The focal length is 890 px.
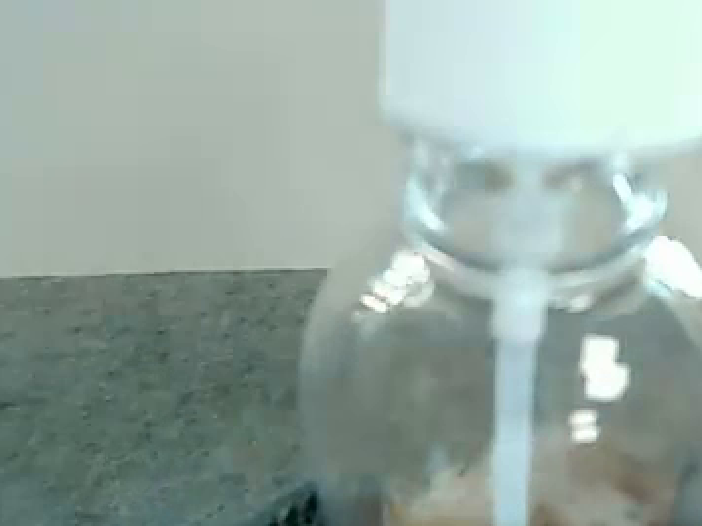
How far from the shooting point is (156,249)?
1.192 ft

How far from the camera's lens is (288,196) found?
0.346 metres

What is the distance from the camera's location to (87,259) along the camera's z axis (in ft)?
1.205

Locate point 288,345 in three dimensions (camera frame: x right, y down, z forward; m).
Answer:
(-0.022, 0.030, 0.326)

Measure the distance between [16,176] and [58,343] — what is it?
0.208 feet

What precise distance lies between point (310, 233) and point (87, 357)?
0.092 metres

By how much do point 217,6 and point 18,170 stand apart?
10.0 centimetres

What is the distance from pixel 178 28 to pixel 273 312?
10.4cm

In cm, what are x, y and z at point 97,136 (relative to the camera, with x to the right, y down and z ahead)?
(-8.9, -4.4, 33.7)

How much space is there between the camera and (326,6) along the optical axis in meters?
0.302

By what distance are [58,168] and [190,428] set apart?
11.3 cm

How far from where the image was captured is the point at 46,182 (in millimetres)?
348

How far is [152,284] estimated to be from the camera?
0.361 meters

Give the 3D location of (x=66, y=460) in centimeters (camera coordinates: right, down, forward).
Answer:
(-8.8, 6.2, 29.1)

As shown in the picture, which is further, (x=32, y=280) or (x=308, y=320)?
(x=32, y=280)

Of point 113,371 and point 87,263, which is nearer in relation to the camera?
point 113,371

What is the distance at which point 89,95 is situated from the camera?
1.073 ft

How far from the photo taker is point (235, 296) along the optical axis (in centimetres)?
35.1

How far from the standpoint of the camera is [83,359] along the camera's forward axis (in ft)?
1.078

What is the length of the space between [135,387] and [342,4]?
0.146 m
